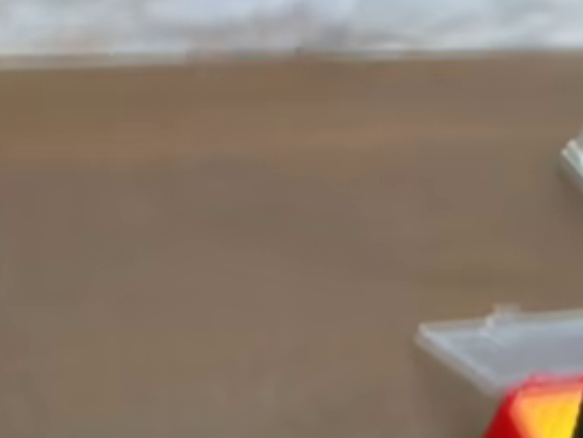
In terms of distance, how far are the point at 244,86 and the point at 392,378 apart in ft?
1.00

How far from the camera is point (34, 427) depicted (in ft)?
1.20

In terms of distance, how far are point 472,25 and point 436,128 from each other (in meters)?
0.16

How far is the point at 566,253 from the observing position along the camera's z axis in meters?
0.53

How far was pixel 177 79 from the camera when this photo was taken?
24.43 inches

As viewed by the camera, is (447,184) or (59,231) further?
(447,184)

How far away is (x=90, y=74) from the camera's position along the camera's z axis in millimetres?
608

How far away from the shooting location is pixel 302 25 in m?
0.67

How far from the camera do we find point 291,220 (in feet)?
1.68

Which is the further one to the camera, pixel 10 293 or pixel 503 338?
pixel 503 338

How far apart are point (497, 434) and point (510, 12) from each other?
480 millimetres

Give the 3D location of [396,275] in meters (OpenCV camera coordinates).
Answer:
(0.066, 0.036, 0.487)

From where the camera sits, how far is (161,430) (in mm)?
377

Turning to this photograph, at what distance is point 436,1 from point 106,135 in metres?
0.34

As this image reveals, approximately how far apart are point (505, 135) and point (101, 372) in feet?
1.30

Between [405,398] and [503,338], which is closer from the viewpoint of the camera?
[405,398]

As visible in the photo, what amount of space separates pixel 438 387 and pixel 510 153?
9.94 inches

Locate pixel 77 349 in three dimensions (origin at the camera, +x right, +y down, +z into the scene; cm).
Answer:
(-12.1, 7.4, 40.3)

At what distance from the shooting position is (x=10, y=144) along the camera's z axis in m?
0.53

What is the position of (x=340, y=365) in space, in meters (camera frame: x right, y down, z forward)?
(0.026, 0.083, 0.427)

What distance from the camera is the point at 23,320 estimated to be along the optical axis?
411mm

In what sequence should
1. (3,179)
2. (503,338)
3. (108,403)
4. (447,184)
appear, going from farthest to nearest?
(447,184), (3,179), (503,338), (108,403)

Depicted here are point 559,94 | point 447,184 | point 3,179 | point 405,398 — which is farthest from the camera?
point 559,94
